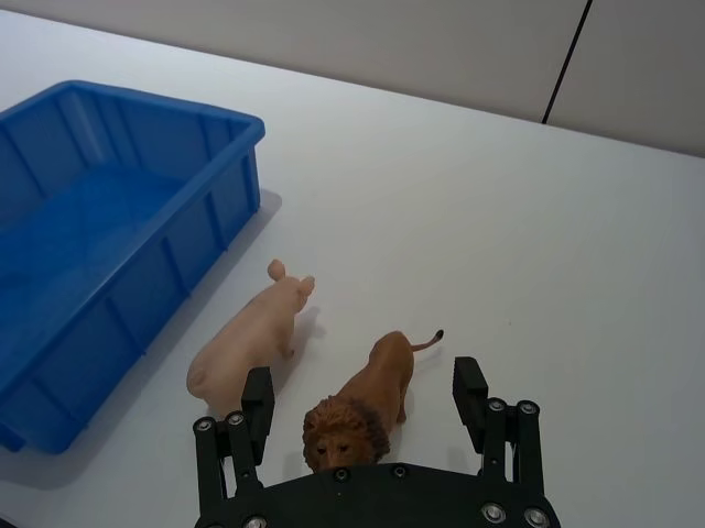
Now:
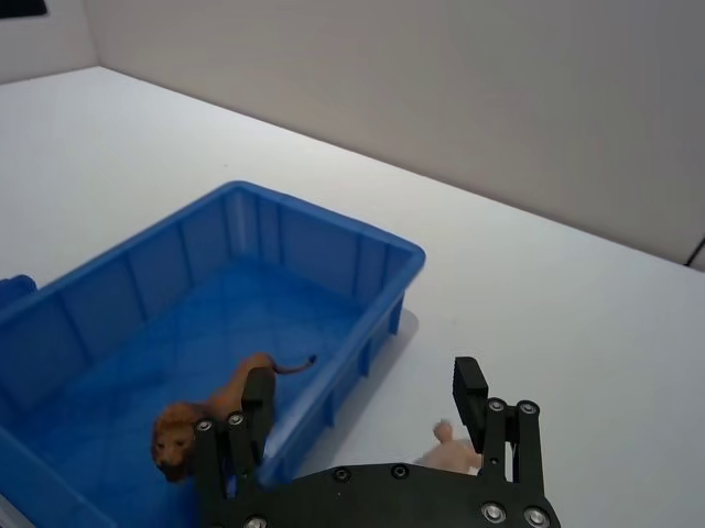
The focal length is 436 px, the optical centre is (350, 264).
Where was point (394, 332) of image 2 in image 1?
[256, 211]
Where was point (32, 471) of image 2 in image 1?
out of view
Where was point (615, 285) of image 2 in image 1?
[474, 147]
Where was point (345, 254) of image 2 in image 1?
[194, 141]
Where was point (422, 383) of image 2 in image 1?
[282, 250]
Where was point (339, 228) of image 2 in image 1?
[180, 113]
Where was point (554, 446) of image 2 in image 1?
[402, 282]
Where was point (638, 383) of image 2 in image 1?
[484, 223]
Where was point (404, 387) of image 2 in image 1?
[264, 256]
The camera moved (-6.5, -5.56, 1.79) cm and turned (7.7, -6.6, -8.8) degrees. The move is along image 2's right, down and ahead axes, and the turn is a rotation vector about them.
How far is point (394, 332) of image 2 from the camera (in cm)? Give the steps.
Same point in image 1: (256, 211)
Lens distortion: small
With the camera's turn undone = (256, 211) rotated by (-7.7, 6.6, 8.8) degrees = (312, 261)
Shift in x = 312 - 394 = -82 px
Pixels from centre = 312 - 350 = -38 px
Depth = (focal length × move right - pixels from centre × move ahead) / shift = (436 × (-6.5) - (-38) × 1.79) / (-82) = (-2834 - (-68.02)) / (-82) = -2765.98 / (-82) = 33.7 cm
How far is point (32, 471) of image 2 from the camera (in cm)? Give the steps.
Same point in image 1: out of view, so can't triangulate
Depth ≈ 17.6 cm
